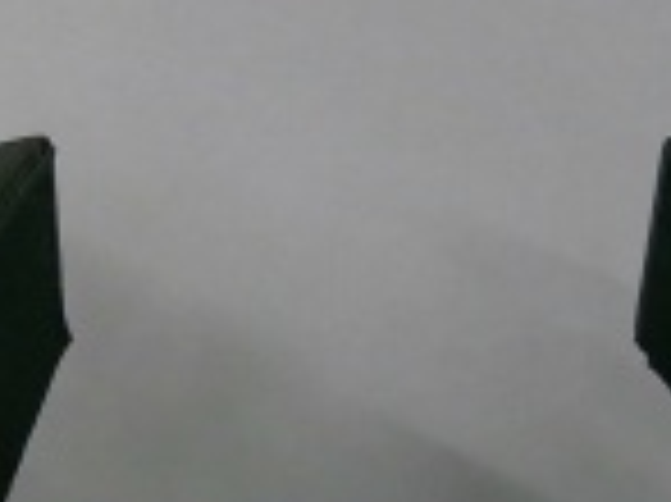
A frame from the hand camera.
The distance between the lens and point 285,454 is 12.0 cm.
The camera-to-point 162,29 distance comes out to 15.8 cm.
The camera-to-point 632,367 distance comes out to 13.2 cm.
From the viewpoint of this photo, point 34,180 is 8.8 cm away.
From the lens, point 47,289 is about 9.3 cm away.
